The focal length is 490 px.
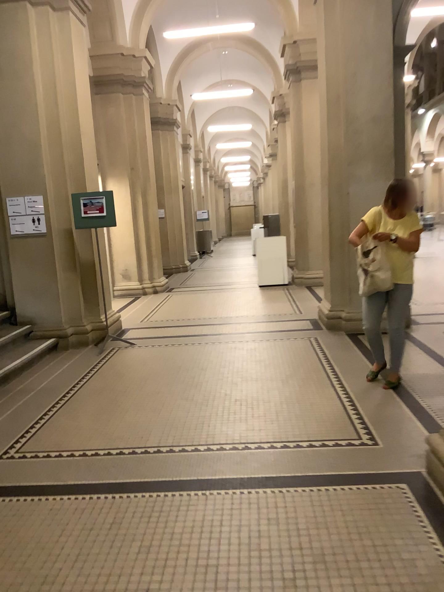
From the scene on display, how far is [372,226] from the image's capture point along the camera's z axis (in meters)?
3.88

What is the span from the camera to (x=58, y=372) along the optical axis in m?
4.89

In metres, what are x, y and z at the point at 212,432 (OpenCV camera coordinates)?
(-0.07, 0.93, 3.31)

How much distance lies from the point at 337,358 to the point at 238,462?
85.5 inches

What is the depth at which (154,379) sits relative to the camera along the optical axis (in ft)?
14.7

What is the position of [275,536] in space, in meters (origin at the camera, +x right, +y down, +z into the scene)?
(0.23, 1.08, 2.20)

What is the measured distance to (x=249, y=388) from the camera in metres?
4.10

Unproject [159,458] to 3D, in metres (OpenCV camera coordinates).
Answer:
(-0.38, 0.99, 3.00)

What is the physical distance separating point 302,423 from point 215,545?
136 centimetres

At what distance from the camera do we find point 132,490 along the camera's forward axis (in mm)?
2648

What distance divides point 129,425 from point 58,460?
0.58m

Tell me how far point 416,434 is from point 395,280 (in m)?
1.26

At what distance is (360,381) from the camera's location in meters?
4.12

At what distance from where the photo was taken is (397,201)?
3.84 metres

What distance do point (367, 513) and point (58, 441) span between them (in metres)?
2.06

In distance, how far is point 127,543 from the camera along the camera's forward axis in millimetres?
2223

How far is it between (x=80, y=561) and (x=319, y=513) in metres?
1.09

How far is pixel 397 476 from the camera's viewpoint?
8.57 ft
